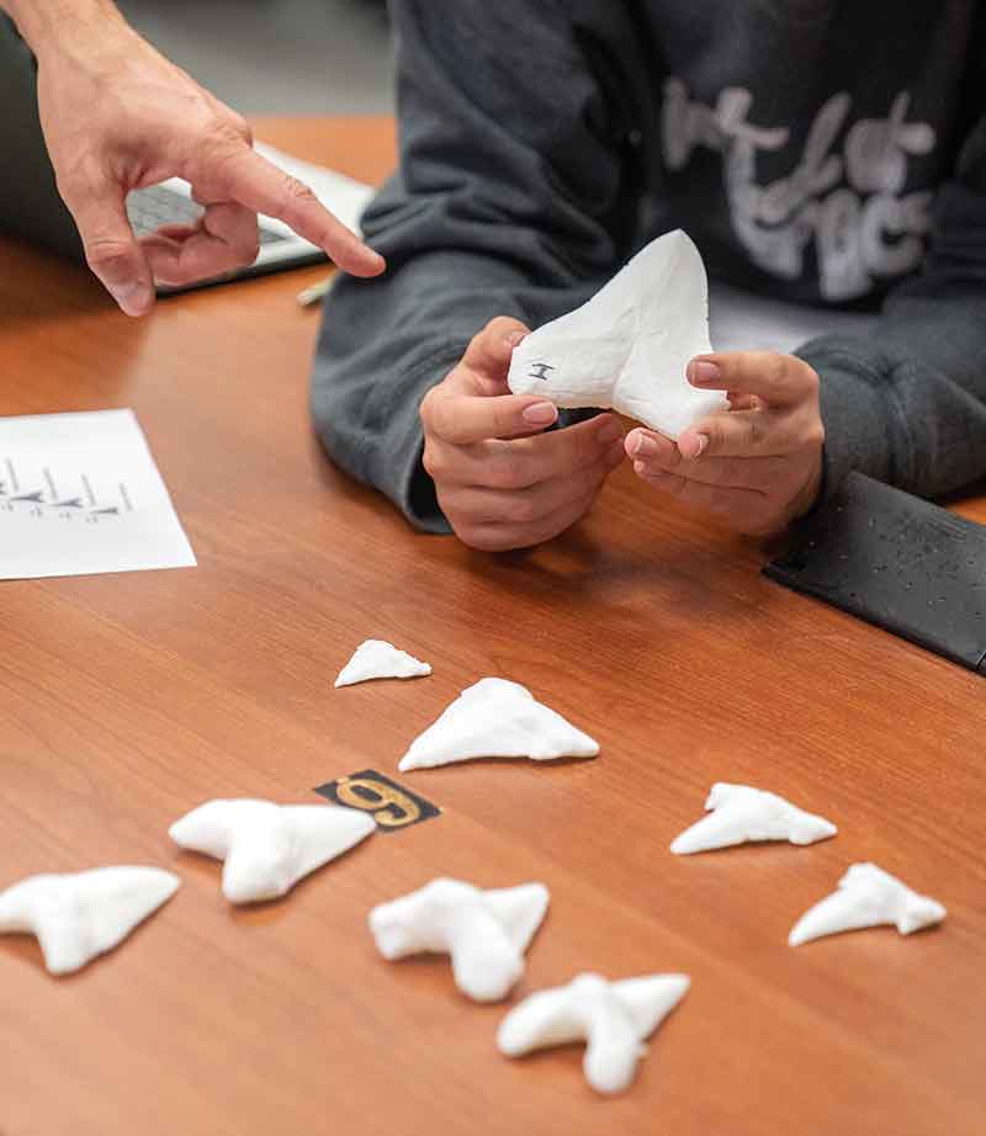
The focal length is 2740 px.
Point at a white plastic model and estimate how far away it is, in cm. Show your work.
Position in the image: (629, 343)
Endpoints: (515, 392), (708, 291)
Apparent size = sqrt((708 - 515)**2 + (392 - 291)**2) = 218 px
Real size ~ 9.5 cm
Distance from the camera = focal length * real size / apparent size = 2740 * 9.5 / 218 = 119.4 cm
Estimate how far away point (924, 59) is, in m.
1.403
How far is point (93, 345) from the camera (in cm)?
145.2
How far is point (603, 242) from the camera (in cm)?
146.3
